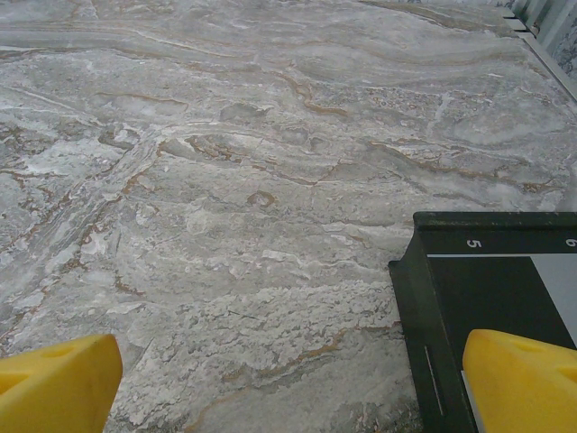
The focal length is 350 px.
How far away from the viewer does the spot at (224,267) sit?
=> approximately 171mm
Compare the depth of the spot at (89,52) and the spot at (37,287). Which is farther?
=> the spot at (89,52)
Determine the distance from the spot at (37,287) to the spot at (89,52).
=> approximately 210mm
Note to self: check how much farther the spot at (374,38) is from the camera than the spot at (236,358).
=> approximately 167mm
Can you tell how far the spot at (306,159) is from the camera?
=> approximately 217mm
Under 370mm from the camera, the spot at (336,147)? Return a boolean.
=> true
